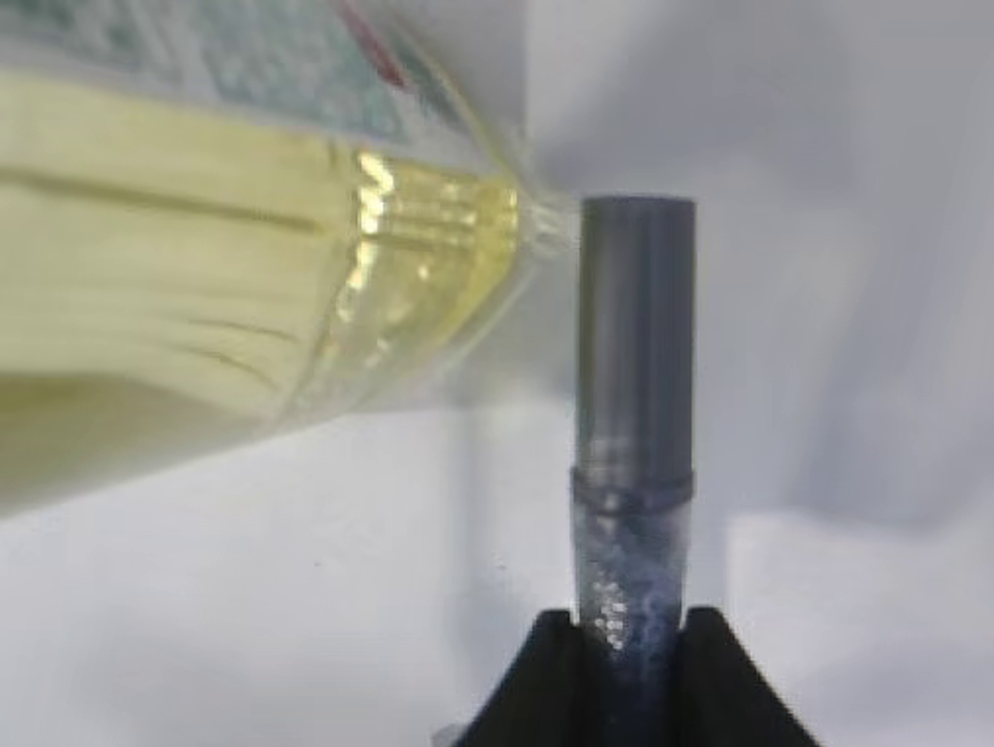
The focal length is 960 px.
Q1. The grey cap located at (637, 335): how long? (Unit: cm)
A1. 3.1 cm.

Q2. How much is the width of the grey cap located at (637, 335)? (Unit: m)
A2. 0.012 m.

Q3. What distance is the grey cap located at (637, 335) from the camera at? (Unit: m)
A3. 0.102 m.

